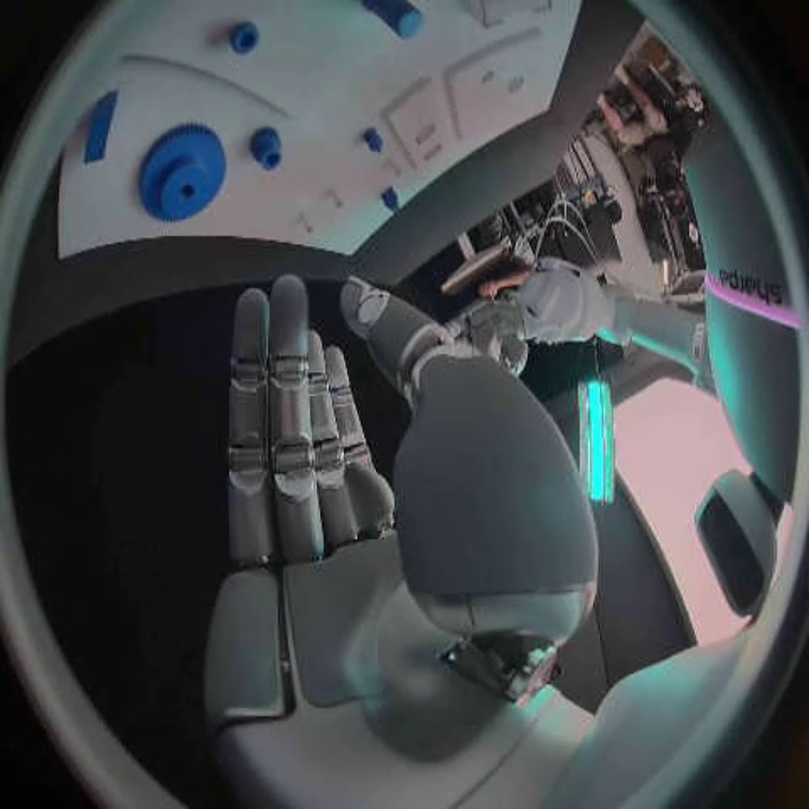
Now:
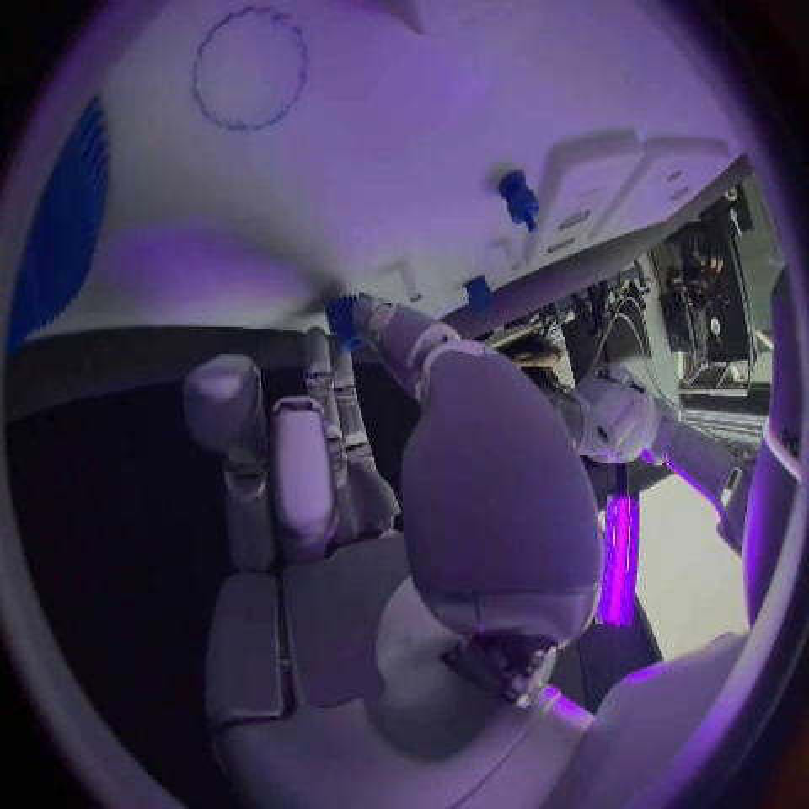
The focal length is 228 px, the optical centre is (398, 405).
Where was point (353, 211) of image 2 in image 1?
[293, 175]
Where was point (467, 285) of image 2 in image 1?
[384, 195]
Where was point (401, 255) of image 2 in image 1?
[325, 189]
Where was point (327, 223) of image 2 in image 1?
[283, 183]
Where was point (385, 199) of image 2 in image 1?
[306, 166]
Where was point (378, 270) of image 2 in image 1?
[314, 200]
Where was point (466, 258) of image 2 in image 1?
[368, 181]
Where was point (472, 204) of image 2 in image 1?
[352, 152]
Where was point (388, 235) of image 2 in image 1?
[313, 180]
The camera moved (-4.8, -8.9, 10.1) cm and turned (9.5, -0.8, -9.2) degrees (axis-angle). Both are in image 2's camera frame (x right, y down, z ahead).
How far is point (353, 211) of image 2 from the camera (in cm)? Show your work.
Match in image 1: (293, 175)
Lens distortion: too large to triangulate
Depth ≈ 7.3 cm
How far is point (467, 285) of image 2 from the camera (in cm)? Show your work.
Match in image 1: (384, 195)
Lens distortion: too large to triangulate
Depth ≈ 18.6 cm
